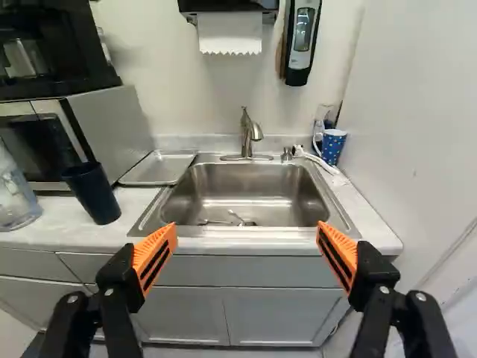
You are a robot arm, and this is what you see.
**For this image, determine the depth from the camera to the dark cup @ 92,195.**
I'd say 45.6 cm.

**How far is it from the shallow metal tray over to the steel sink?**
Around 47.4 cm, point to point.

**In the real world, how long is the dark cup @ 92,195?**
My estimate is 17.7 cm.

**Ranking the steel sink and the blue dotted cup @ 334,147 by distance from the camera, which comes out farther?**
The steel sink is farther.

